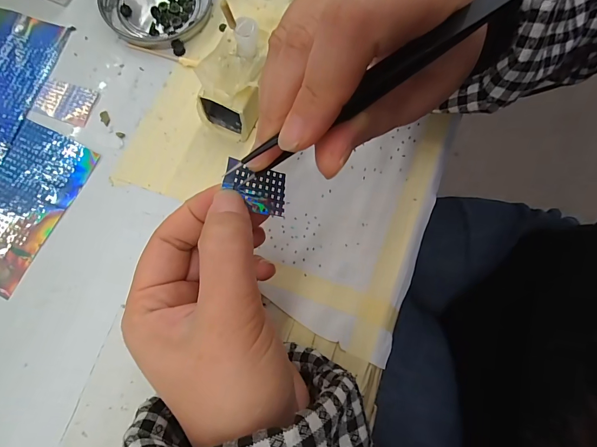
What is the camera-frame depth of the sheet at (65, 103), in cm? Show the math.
Opposite edges: (39, 91), (91, 112)
Real size across the view ≈ 3.8 cm
Size in pixels = sqrt((91 - 39)^2 + (112 - 91)^2) = 56 px
Focal length ≈ 340 px
Distance from the camera = focal length * real size / size in pixels = 340 * 3.8 / 56 = 23.1 cm
